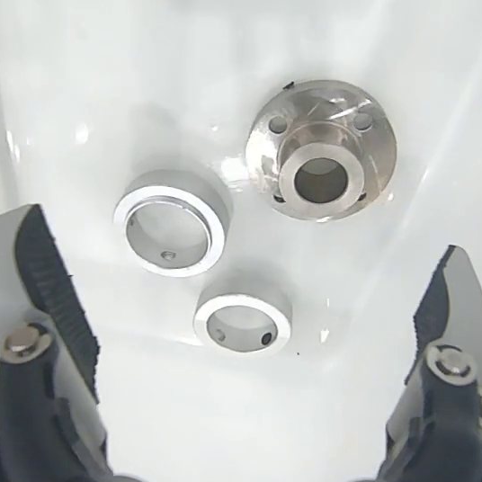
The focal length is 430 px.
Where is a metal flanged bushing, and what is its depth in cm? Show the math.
Location: (323, 146)
Opposite edges: (262, 189), (382, 109)
Size in pixels = √((382 − 262)² + (189 − 109)²) = 144 px
Actual size ≈ 5.2 cm
Depth = focal length × actual size / size in pixels = 430 × 5.2 / 144 = 15.5 cm
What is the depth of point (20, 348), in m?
0.083
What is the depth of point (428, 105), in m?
0.155
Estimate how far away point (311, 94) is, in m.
0.149
